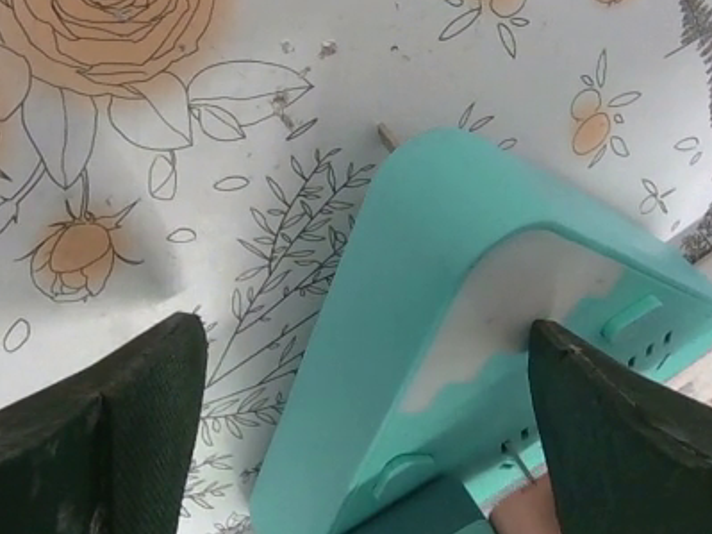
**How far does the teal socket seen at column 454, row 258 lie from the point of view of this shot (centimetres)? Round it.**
About 12 cm

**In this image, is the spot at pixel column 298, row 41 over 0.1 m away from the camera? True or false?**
True

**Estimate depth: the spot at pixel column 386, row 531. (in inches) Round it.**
About 7 in

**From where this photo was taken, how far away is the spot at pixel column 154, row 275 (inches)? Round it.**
About 6 in

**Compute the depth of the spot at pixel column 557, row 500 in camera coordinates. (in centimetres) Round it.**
About 12 cm

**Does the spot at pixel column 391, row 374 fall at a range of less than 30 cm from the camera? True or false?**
True

